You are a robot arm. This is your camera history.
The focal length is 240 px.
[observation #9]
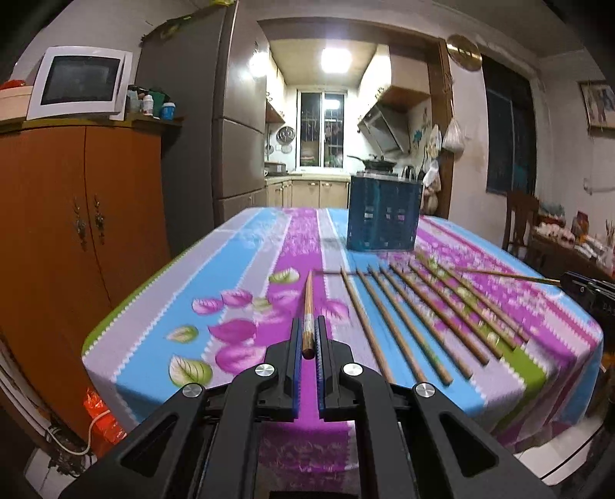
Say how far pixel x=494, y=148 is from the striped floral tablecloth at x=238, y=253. ~2118 millimeters
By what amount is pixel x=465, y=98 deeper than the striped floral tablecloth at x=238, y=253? ~748 millimeters
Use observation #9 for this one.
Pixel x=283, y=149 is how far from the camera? ~3421 millimeters
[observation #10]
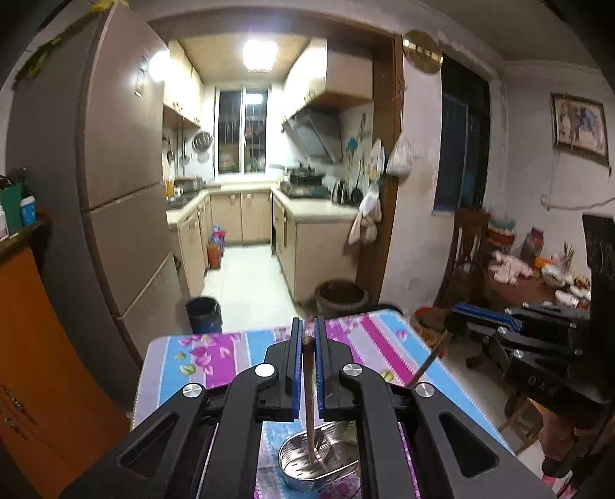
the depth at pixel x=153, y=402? ~384 millimeters
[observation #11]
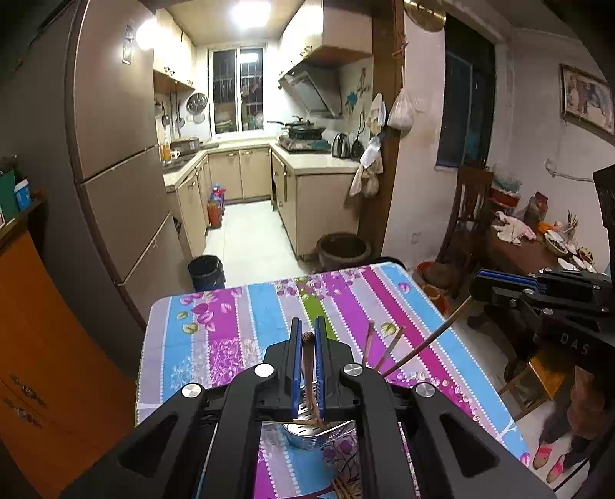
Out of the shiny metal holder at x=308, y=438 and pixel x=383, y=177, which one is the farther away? pixel x=383, y=177
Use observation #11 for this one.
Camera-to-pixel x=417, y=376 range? ~433 millimeters
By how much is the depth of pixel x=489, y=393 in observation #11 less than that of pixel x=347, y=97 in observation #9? 2778 millimeters
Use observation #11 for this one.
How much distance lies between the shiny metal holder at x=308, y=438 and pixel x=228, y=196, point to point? ~3091 millimeters
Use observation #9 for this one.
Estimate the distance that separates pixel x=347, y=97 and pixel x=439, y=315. ~4014 millimeters
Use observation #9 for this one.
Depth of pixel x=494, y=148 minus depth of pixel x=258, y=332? ~1097 millimeters
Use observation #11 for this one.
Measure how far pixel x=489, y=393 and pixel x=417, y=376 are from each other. ~209 millimeters
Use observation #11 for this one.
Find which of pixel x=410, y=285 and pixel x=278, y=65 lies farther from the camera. pixel x=278, y=65
